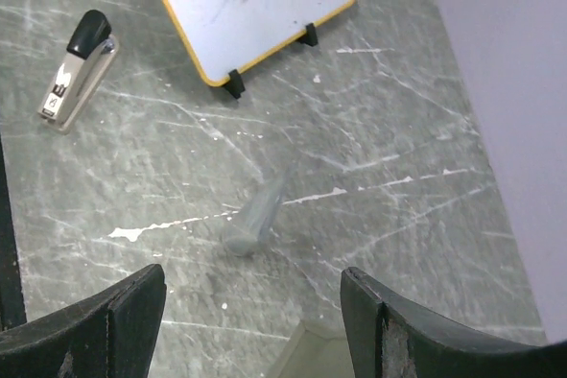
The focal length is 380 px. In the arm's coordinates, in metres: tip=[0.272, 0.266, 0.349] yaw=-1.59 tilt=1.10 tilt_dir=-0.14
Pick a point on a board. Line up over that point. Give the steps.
Board: at (228, 35)
Going straight down, the gripper lands at: (202, 294)
Gap right in the picture ≈ 0.017 m
Gap up in the picture ≈ 0.333 m
Picture right, in the arm's axes = (cos(yaw), sin(yaw)) = (cos(-1.59), sin(-1.59)) = (-0.019, -1.000)
Picture up, in the arm's axes = (-sin(yaw), cos(yaw)) = (1.000, -0.019)
Move = gap right · picture right + gap up · picture up = 0.017 · (-0.019, -1.000) + 0.333 · (1.000, -0.019) = (0.333, -0.023) m
Goal = tip + move = (0.272, 0.266) + (0.333, -0.023) = (0.605, 0.243) m
Length of the move = √(0.333² + (-0.023)²) = 0.334 m
Lined up already (within 0.02 m)? 0.334 ≥ 0.02, so no
